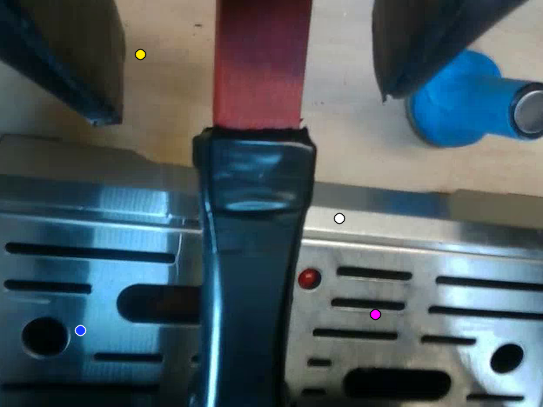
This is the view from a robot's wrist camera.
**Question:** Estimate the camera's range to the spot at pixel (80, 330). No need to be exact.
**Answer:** Approximately 23 cm.

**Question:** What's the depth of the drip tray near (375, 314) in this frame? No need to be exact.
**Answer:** The drip tray near (375, 314) sits about 25 cm away.

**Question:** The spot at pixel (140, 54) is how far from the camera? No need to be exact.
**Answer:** Close to 25 cm.

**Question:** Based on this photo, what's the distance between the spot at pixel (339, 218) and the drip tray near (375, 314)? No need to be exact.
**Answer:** Approximately 5 cm.

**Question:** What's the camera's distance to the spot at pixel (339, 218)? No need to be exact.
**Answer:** About 24 cm.

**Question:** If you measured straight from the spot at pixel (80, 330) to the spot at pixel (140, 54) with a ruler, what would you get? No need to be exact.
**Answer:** Close to 13 cm.

